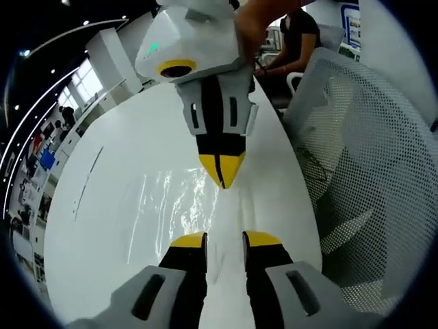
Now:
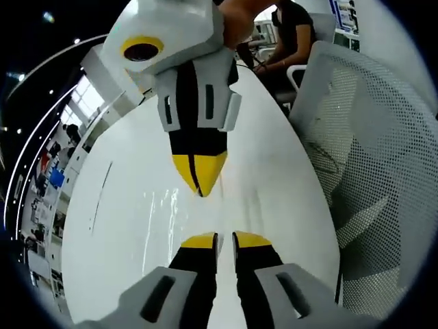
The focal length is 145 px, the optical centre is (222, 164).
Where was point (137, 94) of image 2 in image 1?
[137, 84]
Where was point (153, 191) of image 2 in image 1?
[143, 182]
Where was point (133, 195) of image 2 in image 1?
[122, 184]
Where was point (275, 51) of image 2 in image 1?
[278, 57]
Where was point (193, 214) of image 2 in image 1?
[181, 208]
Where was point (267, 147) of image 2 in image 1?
[260, 149]
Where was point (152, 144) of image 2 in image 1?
[146, 135]
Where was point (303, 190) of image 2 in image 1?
[292, 195]
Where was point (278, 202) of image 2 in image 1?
[267, 204]
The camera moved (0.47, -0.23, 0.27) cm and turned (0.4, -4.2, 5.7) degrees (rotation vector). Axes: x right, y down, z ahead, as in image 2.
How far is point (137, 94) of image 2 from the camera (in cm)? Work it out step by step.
Same point in image 1: (137, 84)
Lens distortion: too large to triangulate
Depth: about 320.5 cm
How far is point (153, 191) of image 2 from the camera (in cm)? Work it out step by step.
Same point in image 1: (143, 182)
Lens distortion: too large to triangulate
Depth: about 26.9 cm
